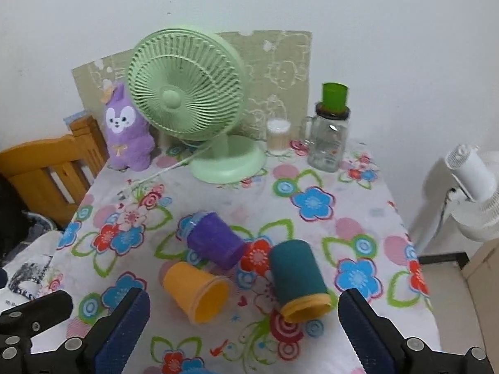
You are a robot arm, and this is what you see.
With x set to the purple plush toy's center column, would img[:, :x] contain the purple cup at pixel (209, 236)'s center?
No
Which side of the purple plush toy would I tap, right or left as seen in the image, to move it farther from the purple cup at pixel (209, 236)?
Right
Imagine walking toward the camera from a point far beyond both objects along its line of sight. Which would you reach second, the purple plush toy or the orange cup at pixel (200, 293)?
The orange cup
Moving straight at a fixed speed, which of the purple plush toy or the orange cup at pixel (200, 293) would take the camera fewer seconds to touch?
The orange cup
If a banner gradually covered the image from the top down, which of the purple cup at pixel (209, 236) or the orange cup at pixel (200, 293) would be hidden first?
The purple cup
